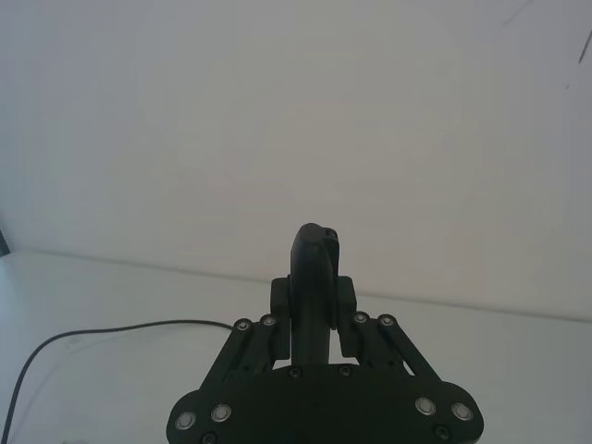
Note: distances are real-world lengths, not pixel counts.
The estimated distance from pixel 334,397 to pixel 149,86 is 54.4 centimeters.
The real-world distance between pixel 485,135 and pixel 263,65 is approximately 28.4 centimeters.
The distance from the camera to pixel 485,135 comes out to 41.9 centimeters.
Relative to the camera, pixel 149,86 sits at a depth of 53.0 centimeters.
